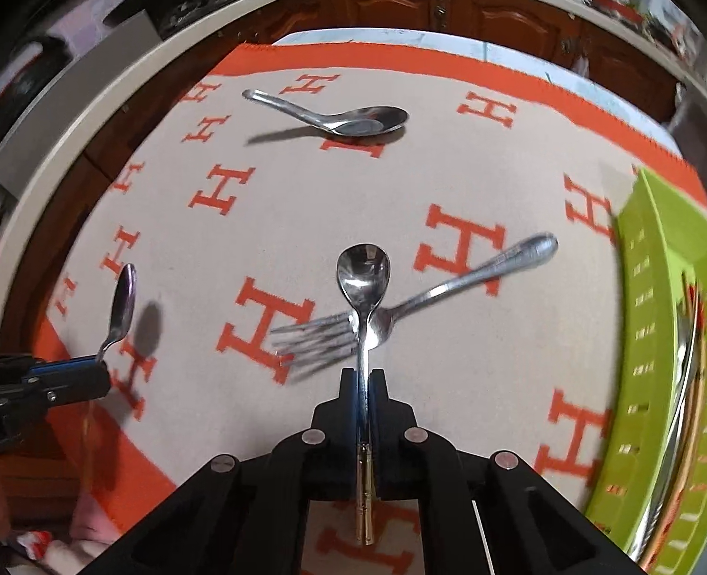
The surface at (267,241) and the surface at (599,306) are 20.2 centimetres apart.
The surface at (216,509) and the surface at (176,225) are 20.4 centimetres apart.
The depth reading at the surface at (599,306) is 12.4 centimetres.
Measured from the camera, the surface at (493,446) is 10.8 centimetres away.
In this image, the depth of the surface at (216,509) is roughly 4.6 centimetres.
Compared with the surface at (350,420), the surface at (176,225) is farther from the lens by 10.7 centimetres.
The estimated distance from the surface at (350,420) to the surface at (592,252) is 17.3 centimetres.
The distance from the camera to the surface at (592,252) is 13.7 centimetres.
